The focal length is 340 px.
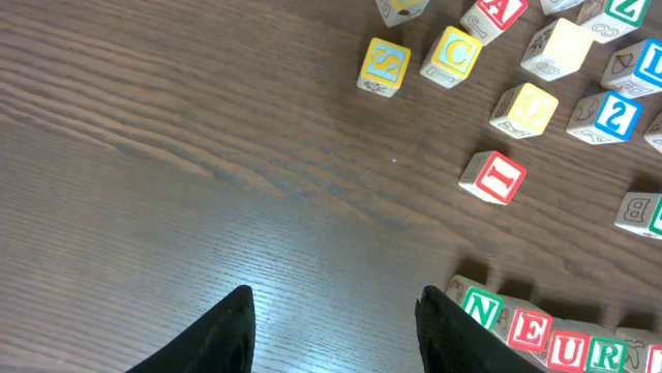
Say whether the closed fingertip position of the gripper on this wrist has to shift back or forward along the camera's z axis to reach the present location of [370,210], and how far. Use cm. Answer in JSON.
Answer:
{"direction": "forward", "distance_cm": 17.9}

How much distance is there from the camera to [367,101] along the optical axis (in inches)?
10.64

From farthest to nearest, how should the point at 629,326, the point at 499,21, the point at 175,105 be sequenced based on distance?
the point at 629,326
the point at 175,105
the point at 499,21

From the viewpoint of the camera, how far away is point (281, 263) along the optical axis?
0.897 ft

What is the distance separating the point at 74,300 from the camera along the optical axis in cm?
26.8

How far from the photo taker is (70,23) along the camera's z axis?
259 millimetres

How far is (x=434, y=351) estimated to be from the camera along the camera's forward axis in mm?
80

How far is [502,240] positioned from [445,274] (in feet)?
0.181

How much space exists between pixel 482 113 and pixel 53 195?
0.351 m

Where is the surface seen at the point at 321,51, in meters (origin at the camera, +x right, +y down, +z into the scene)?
(-0.010, -0.108, 0.267)

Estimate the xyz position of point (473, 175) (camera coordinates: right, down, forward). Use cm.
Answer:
(10.7, -0.9, 25.6)

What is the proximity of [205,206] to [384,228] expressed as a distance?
146mm

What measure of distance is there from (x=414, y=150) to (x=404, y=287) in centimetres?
11.3

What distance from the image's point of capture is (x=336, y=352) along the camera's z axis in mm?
278

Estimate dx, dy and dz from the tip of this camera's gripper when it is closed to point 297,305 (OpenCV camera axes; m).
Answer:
(-0.029, 0.063, 0.180)

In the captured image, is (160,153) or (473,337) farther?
(160,153)

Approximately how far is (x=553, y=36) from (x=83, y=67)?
35.9 centimetres

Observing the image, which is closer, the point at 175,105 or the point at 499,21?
the point at 499,21

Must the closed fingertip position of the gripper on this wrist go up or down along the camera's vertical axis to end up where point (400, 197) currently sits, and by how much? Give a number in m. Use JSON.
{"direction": "up", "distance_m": 0.025}

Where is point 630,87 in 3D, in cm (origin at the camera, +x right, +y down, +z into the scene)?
(23.7, -7.9, 26.5)

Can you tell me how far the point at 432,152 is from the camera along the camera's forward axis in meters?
0.274

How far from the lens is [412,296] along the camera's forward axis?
10.98 inches

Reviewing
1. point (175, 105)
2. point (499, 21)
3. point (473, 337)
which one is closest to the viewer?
point (473, 337)

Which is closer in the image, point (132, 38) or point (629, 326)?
point (132, 38)

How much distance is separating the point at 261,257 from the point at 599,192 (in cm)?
28.9

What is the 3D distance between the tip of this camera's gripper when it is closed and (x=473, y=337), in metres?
0.042

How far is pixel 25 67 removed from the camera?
0.259 m
